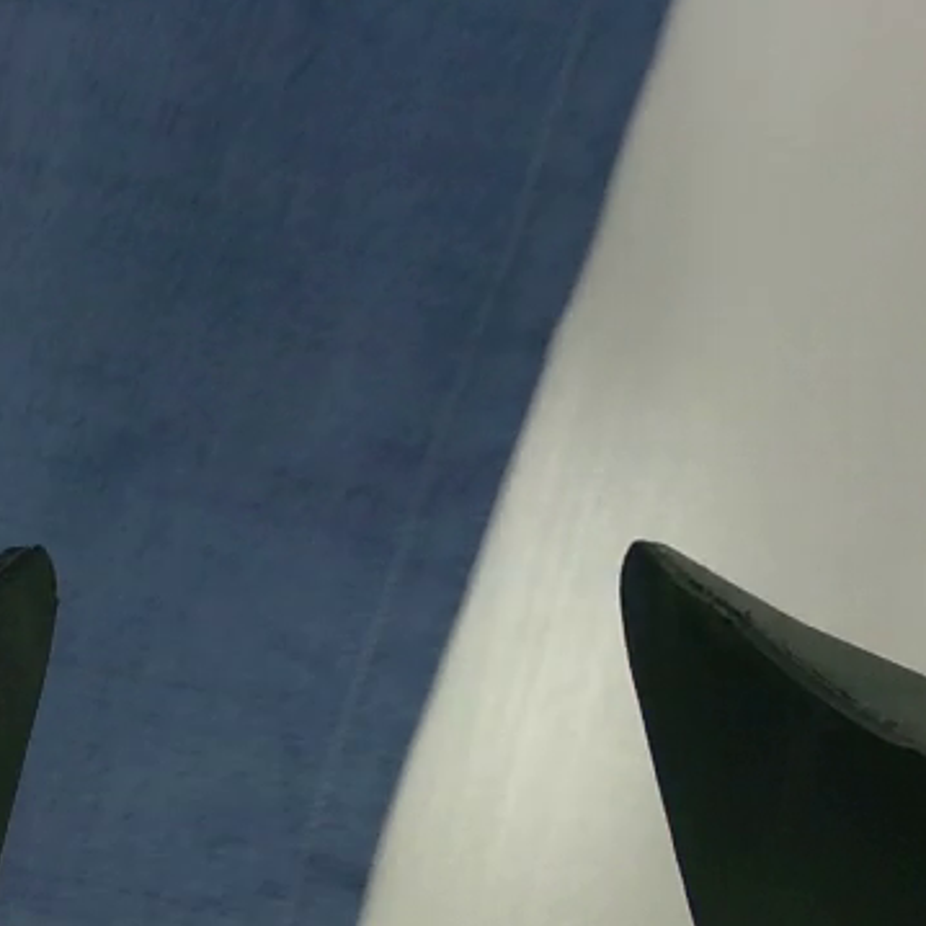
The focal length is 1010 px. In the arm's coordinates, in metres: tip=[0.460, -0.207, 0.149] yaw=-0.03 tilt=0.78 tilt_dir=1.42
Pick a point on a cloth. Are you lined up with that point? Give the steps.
Cloth: pixel (104, 194)
Spot straight below the gripper: (286, 468)
Error right in the picture: about -0.045 m
Error up in the picture: about 0.072 m
Picture right, in the arm's axes = (cos(yaw), sin(yaw)) = (cos(-0.03), sin(-0.03)) = (1.000, -0.030)
Picture up, in the arm's axes = (-sin(yaw), cos(yaw)) = (0.030, 1.000)
Move = error right * picture right + error up * picture up = -0.045 * (1.000, -0.030) + 0.072 * (0.030, 1.000) = (-0.043, 0.073) m
Target = tip + move = (0.460, -0.207) + (-0.043, 0.073) = (0.417, -0.134) m
Distance to move = sqrt((-0.043)^2 + 0.073^2) = 0.085 m
Lined up (within 0.02 m)? 0.085 >= 0.02, so no
